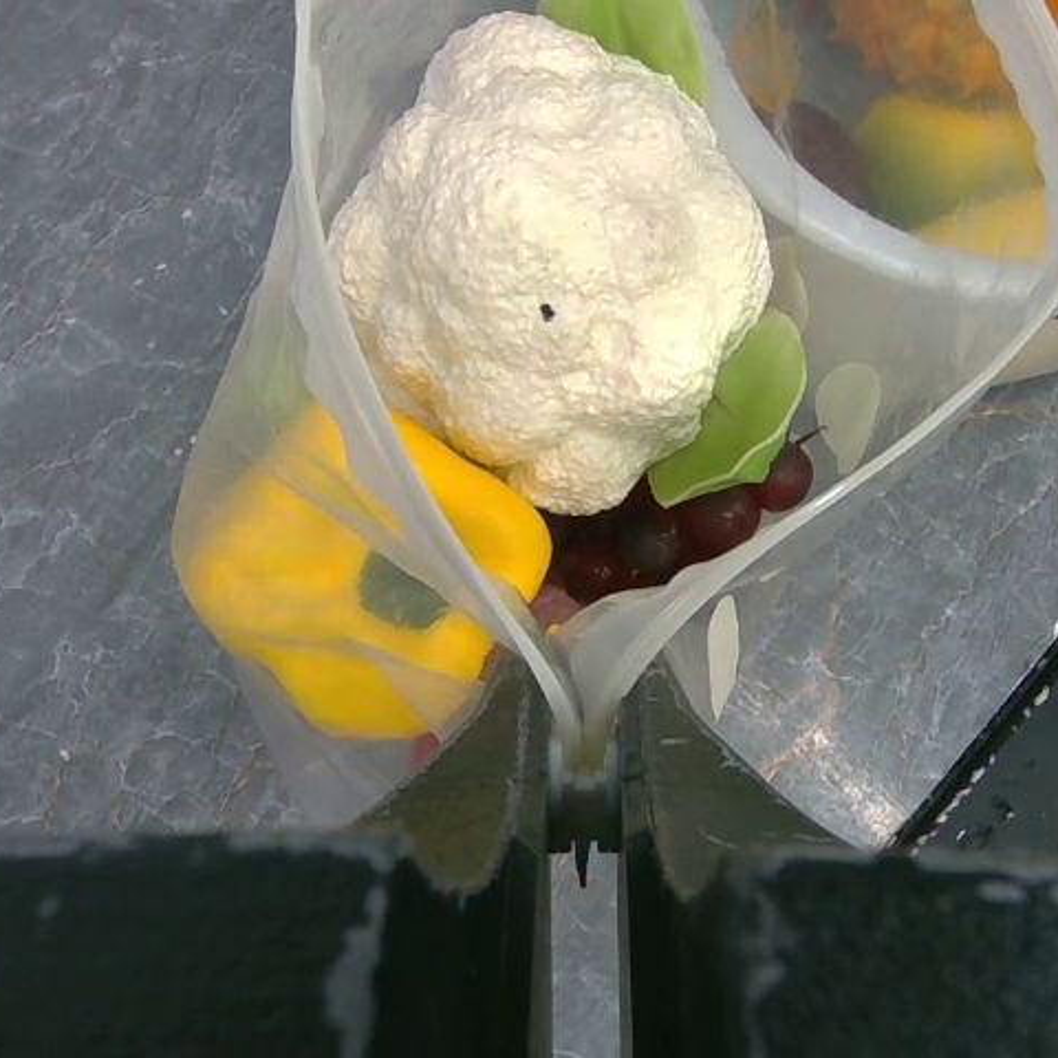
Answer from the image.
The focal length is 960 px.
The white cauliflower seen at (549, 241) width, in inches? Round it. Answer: 3 in
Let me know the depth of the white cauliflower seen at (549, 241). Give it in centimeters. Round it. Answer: 20 cm
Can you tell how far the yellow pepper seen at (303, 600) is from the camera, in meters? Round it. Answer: 0.18 m
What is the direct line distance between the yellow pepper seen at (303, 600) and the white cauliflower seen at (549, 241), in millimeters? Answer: 88 mm
